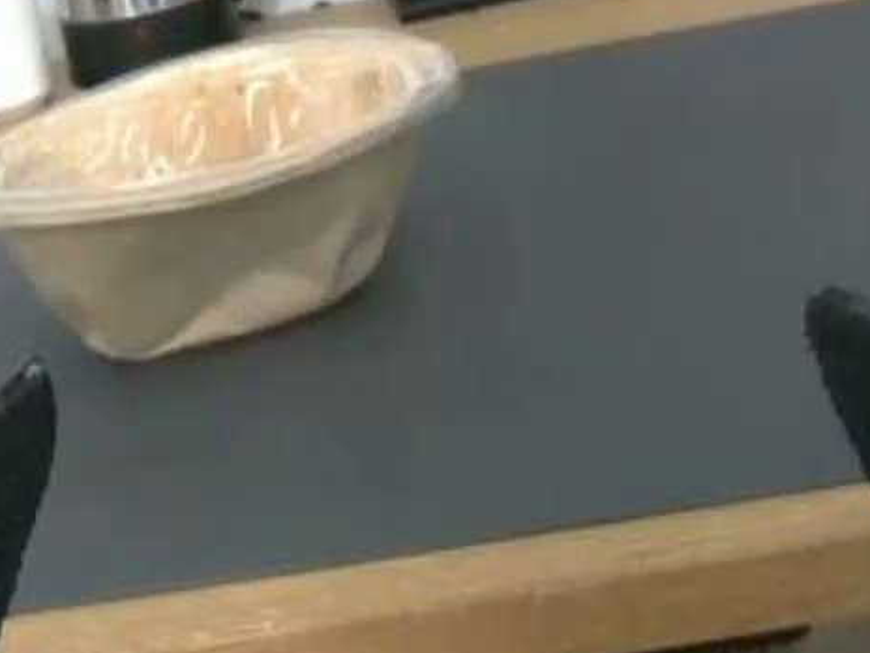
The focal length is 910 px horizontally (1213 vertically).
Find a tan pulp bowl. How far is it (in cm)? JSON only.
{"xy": [210, 197], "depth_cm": 30.2}
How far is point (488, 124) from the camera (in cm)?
51.5
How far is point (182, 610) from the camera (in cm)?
25.4
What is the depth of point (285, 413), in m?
0.322
